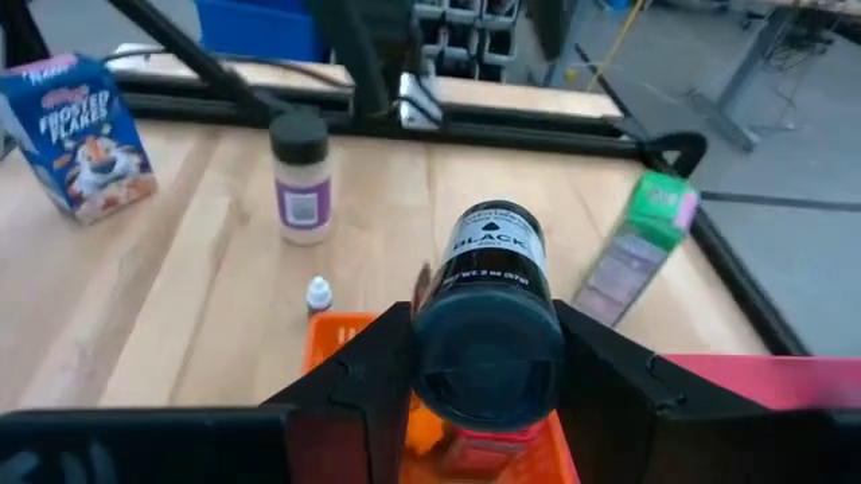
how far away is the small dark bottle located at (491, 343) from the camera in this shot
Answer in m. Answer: That's 0.089 m.
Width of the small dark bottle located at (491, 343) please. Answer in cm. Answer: Probably around 2.8 cm.
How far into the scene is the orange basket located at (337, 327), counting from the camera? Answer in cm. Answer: Around 29.2 cm.
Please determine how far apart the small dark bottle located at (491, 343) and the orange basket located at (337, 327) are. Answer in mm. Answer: Approximately 221 mm.
